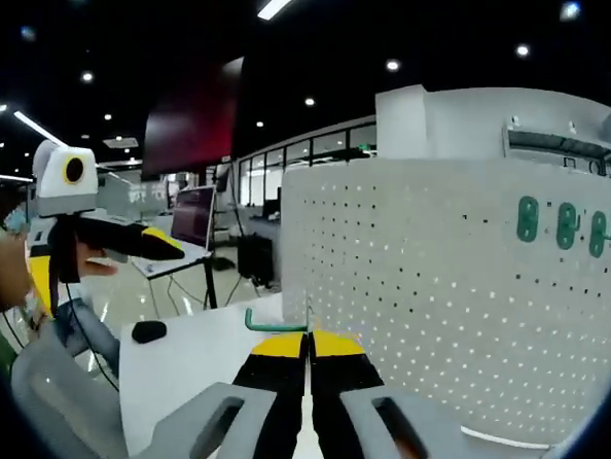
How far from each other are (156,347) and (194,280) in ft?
8.072

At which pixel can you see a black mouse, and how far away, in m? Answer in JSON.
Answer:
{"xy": [148, 331], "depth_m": 0.371}

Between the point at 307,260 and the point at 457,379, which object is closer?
the point at 457,379

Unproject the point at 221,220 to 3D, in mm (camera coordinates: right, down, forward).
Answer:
(-2002, -211, 4937)

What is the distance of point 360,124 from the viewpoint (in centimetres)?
355.5

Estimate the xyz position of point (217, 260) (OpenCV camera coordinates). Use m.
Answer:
(-1.363, 0.484, 3.161)

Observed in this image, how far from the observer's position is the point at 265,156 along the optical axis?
6.097 meters

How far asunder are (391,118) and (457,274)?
278.2 centimetres

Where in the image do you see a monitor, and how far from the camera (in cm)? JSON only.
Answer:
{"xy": [193, 218], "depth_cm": 76.2}

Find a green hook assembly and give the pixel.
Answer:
(276,328)

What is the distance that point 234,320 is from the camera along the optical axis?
51.8cm

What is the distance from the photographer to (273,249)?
2.589 metres

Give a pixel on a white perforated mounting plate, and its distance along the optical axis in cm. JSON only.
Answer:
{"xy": [438, 285], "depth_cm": 21.8}

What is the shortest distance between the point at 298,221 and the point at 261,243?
87.68 inches

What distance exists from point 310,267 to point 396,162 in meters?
0.251

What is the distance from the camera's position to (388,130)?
243.0cm

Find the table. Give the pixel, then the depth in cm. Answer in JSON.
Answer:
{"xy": [191, 357], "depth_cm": 35.1}

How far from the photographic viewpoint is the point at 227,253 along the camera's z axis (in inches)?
150.70

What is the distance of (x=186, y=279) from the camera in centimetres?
251.2

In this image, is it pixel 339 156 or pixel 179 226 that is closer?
pixel 179 226

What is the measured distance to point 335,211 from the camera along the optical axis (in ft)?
1.140

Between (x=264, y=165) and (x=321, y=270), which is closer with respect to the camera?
(x=321, y=270)
